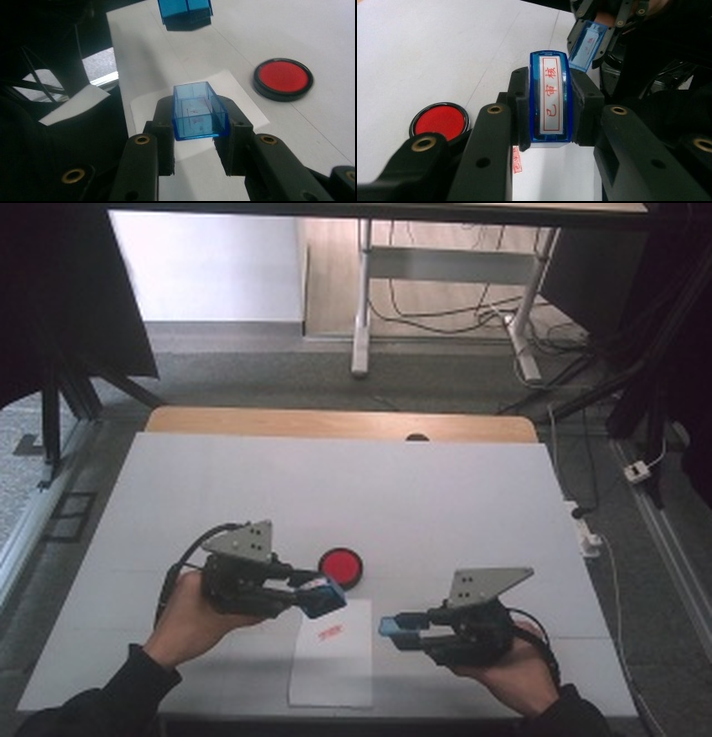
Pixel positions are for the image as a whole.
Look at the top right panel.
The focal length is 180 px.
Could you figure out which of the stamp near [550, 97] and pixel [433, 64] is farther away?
It's pixel [433, 64].
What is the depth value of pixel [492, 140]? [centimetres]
Close to 6.2 centimetres.
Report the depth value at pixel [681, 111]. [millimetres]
Its depth is about 279 millimetres.
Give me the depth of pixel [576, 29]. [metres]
I'd estimate 0.187 metres.
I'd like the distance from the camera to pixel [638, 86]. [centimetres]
The camera is 42.6 centimetres from pixel [638, 86].
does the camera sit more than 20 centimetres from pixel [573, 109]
nope
